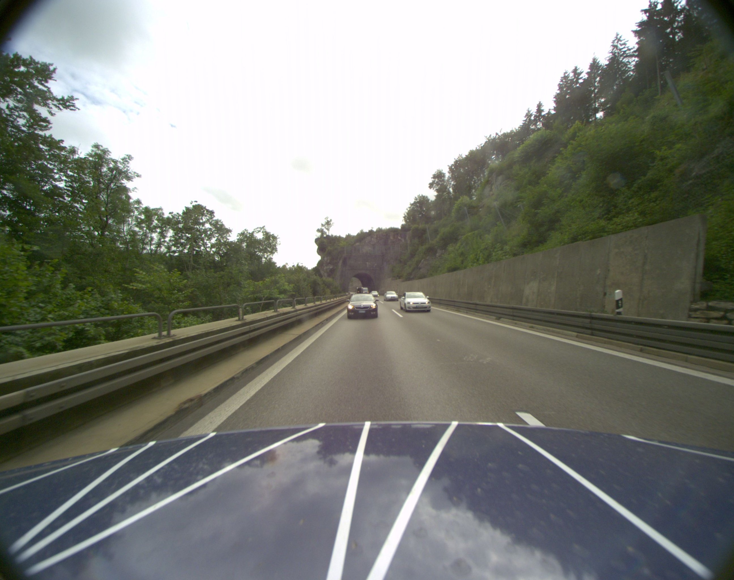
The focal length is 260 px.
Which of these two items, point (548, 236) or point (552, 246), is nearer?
point (552, 246)

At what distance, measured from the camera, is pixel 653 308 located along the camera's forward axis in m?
6.18

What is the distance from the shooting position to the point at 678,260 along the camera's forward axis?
581 centimetres

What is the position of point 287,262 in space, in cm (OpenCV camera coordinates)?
(-2076, -782, 6616)

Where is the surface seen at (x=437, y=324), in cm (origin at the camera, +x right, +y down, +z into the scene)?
(319, 148, 1194)

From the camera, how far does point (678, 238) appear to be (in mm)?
5820

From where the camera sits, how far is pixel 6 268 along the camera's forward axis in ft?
17.4

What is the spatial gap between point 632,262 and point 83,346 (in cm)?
1515

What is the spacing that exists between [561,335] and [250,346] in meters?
9.35

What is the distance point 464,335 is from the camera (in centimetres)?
906

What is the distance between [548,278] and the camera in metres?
10.1

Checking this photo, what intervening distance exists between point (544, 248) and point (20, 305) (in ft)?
69.4

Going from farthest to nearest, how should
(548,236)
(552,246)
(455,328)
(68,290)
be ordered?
(548,236) > (552,246) > (455,328) > (68,290)

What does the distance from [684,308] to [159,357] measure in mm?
10058

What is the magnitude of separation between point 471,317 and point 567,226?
681 cm

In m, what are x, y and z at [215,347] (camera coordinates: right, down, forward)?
(-2.85, 1.02, 4.80)

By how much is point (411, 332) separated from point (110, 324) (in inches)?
371

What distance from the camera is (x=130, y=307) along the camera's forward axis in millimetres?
7427

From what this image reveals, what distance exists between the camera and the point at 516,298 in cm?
1204

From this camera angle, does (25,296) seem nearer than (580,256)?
Yes

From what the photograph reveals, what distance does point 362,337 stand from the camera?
30.5 feet

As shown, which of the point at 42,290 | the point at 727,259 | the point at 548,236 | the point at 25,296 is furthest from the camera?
the point at 548,236

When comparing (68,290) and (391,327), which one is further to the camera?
(391,327)
